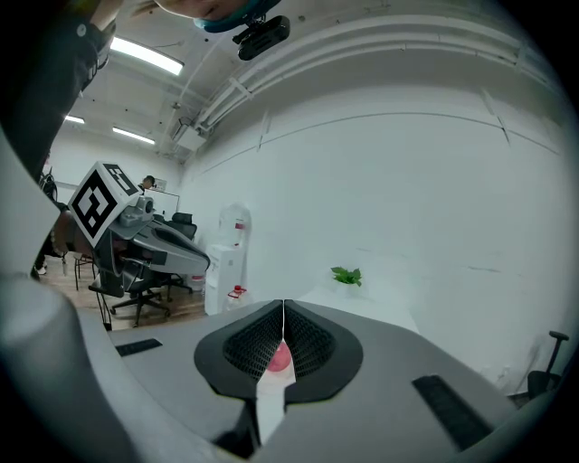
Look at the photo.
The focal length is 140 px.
> Need to know the nearer one: the point at (303, 158) or the point at (168, 174).
The point at (303, 158).
> Need to know the nearer one: the point at (306, 247) or the point at (254, 245).
The point at (306, 247).
> Need to know the nearer one: the point at (178, 146) or the point at (275, 297).
The point at (275, 297).
> How far does the point at (298, 117) lie from the point of view of this shot? Report lengths in m.
1.22 meters.
